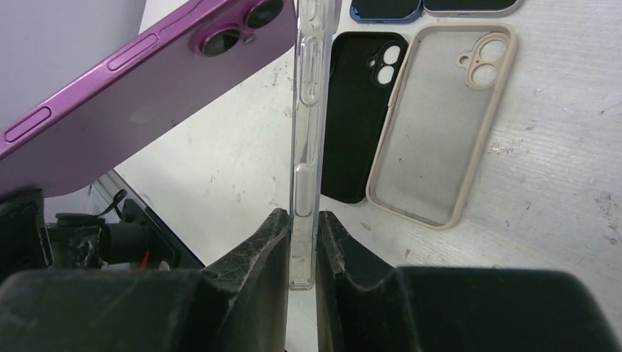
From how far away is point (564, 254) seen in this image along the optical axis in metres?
0.193

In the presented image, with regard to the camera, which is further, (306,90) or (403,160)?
(403,160)

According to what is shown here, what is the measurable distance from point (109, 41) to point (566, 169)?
74.8 centimetres

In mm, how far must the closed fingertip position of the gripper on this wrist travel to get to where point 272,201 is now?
206

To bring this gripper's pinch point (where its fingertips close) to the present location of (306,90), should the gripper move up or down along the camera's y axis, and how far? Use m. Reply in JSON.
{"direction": "up", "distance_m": 0.045}

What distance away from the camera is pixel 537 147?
8.08 inches

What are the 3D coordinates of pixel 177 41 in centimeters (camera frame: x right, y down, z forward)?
(-4.3, -4.3, 10.2)

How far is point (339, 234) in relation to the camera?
0.107 meters

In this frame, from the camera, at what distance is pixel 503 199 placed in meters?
0.215

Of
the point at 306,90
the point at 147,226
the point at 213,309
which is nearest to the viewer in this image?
the point at 213,309

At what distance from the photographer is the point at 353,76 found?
293 millimetres

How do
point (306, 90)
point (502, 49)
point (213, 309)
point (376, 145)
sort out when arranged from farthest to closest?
point (376, 145) → point (502, 49) → point (306, 90) → point (213, 309)

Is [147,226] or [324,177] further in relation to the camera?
[147,226]

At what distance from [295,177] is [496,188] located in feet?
0.561

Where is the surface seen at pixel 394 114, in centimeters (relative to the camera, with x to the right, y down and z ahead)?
(7.2, -5.1, 26.6)

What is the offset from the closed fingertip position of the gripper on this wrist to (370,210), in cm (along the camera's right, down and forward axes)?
(5.7, 1.2, 12.7)

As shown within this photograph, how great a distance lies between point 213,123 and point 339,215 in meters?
0.238

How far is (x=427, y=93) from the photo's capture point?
250 millimetres

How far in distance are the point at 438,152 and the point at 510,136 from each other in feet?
0.155

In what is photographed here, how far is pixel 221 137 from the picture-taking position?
419mm

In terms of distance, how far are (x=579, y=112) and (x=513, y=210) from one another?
0.233 feet

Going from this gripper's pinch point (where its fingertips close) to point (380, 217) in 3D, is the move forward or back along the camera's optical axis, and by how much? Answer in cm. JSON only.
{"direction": "forward", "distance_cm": 12.1}

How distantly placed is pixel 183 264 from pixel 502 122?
0.421 m

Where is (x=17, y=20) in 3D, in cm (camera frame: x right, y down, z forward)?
(-48.3, -25.7, 52.4)

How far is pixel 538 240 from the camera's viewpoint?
0.201m

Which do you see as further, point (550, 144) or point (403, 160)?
point (403, 160)

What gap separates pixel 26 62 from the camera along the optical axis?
0.549m
